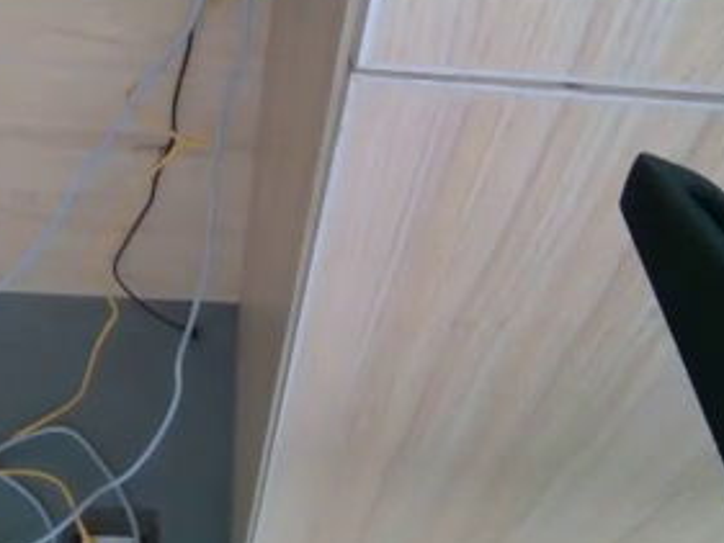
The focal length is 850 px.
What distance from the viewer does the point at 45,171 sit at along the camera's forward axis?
3.500 feet

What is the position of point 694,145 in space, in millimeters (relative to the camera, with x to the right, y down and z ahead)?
(132, -50, 373)

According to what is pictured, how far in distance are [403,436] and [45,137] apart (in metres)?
0.67

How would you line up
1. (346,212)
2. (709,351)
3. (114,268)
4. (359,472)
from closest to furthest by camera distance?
1. (709,351)
2. (346,212)
3. (359,472)
4. (114,268)

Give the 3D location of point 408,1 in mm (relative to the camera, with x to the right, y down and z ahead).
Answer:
(16, -93, 309)

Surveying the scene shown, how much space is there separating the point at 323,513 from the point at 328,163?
35.3 cm

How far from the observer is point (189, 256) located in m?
1.19

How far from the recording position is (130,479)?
1.11 metres

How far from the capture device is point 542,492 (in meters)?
0.62

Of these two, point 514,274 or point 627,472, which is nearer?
point 514,274

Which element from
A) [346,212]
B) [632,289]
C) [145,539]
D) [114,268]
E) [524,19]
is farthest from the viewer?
[114,268]

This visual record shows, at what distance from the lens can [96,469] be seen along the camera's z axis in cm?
110.4

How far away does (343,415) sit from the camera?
1.759 feet

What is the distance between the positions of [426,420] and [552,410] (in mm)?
73

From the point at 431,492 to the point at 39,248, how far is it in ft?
2.51

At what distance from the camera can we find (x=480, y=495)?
623mm

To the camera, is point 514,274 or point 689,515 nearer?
point 514,274

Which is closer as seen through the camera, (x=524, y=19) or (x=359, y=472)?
(x=524, y=19)

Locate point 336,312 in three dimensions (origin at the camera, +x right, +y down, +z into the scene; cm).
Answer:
(-1.4, 2.4, 45.3)

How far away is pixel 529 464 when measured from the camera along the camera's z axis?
588 millimetres

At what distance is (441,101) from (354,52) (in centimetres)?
4.1

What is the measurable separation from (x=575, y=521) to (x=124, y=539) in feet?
2.02

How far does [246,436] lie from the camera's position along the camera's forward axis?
859 millimetres
